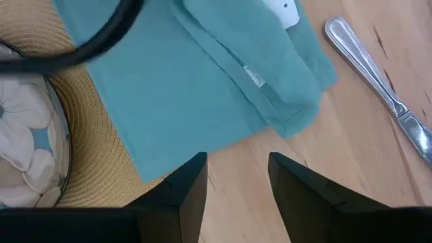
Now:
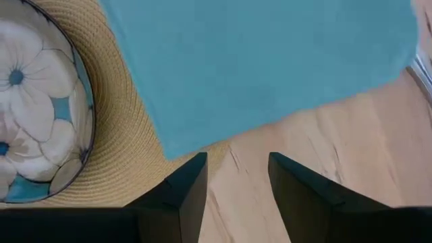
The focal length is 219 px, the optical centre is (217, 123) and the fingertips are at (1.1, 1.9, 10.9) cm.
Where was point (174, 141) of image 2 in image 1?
[148, 164]
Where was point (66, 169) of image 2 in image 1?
[47, 197]
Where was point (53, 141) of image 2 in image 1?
[34, 169]
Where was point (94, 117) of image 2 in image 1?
[71, 147]
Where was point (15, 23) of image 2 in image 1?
out of view
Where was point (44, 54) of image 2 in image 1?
[22, 89]
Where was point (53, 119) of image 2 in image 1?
[33, 148]
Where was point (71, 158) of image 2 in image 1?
[51, 186]
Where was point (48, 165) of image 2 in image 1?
[31, 193]
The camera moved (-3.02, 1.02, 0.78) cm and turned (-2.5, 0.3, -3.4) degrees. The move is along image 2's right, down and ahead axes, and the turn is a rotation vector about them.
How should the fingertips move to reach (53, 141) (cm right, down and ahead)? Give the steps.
In image 1: (34, 169)
Lens distortion: small
With the camera's turn undone = (34, 169) rotated by (2.5, -0.3, 3.4) degrees = (31, 148)
Disparity in x = 31 - 53 = -22 px
Pixels from centre = 31 - 217 = -186 px
Depth = (focal length * move right - pixels from centre * move ahead) / disparity = (219 * (-3.02) - (-186) * 0.78) / (-22) = (-661.38 - (-145.08)) / (-22) = -516.3 / (-22) = 23.5 cm
Right of the camera ~ -17.8 cm
Down from the camera ~ 2.0 cm
From the fingertips = (right, down, depth) - fingertips = (-17.8, 2.0, 23.5) - (1.1, 1.9, 10.9) = (-18.9, 0.1, 12.6) cm
Would the fingertips close on that exact spot? no
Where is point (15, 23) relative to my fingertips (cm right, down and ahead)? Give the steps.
In image 1: out of view, so can't triangulate
Estimated depth ~ 20.7 cm
Right of the camera ~ -19.3 cm
Down from the camera ~ -9.5 cm
From the fingertips = (right, down, depth) - fingertips = (-19.3, -9.5, 20.7) - (1.1, 1.9, 10.9) = (-20.4, -11.4, 9.8) cm
Would the fingertips close on that exact spot? no
